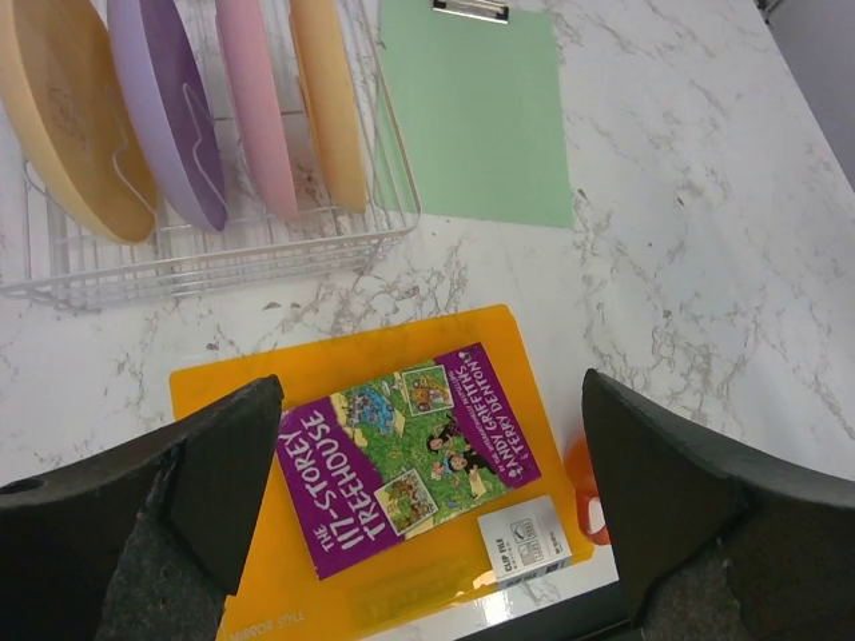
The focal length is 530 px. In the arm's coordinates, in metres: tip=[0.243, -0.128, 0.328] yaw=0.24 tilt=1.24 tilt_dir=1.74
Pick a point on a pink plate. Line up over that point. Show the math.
Pink plate: at (242, 34)
Going straight down, the gripper lands at: (359, 471)
Offset right in the picture ≈ -0.095 m
Offset up in the picture ≈ 0.244 m
Picture right, in the arm's axes = (cos(yaw), sin(yaw)) = (cos(0.24), sin(0.24)) = (0.971, 0.238)
Picture up, in the arm's axes = (-sin(yaw), cos(yaw)) = (-0.238, 0.971)
Move = offset right × picture right + offset up × picture up = -0.095 × (0.971, 0.238) + 0.244 × (-0.238, 0.971) = (-0.150, 0.214) m
Target = tip + move = (0.243, -0.128) + (-0.150, 0.214) = (0.093, 0.086) m
Distance to move = √((-0.150)² + 0.214²) = 0.261 m
Already lined up (within 0.02 m)? 0.261 ≥ 0.02, so no
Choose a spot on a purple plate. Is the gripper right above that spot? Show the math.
Purple plate: at (152, 54)
Going straight down, the gripper lands at: (359, 471)
Offset right in the picture ≈ -0.144 m
Offset up in the picture ≈ 0.223 m
Picture right, in the arm's axes = (cos(yaw), sin(yaw)) = (cos(0.24), sin(0.24)) = (0.971, 0.238)
Picture up, in the arm's axes = (-sin(yaw), cos(yaw)) = (-0.238, 0.971)
Move = offset right × picture right + offset up × picture up = -0.144 × (0.971, 0.238) + 0.223 × (-0.238, 0.971) = (-0.193, 0.182) m
Target = tip + move = (0.243, -0.128) + (-0.193, 0.182) = (0.050, 0.054) m
Distance to move = √((-0.193)² + 0.182²) = 0.265 m
Lined up (within 0.02 m)? 0.265 ≥ 0.02, so no
